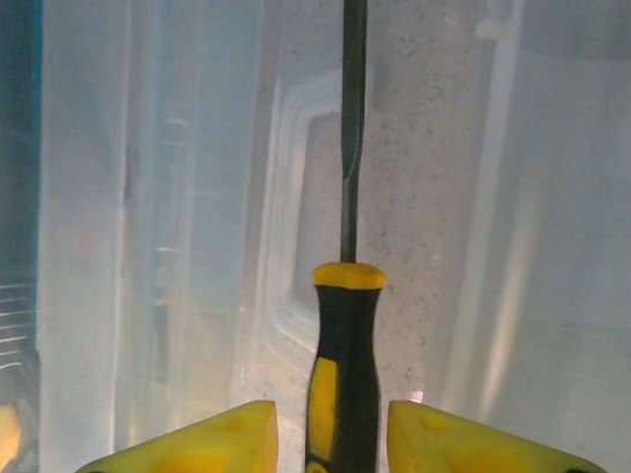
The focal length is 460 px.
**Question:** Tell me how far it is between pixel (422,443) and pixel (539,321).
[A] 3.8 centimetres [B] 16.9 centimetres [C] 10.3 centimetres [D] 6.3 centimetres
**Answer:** C

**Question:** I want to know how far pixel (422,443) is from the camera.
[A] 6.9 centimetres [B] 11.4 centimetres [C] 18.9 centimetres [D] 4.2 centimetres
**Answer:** A

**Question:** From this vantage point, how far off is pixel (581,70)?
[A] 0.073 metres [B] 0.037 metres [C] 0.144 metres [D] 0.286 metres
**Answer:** C

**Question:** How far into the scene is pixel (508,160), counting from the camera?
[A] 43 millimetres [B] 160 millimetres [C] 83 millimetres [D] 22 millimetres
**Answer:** B

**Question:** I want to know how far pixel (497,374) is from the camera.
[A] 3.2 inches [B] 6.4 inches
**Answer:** B

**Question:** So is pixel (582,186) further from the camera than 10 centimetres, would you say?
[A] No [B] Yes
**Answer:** B

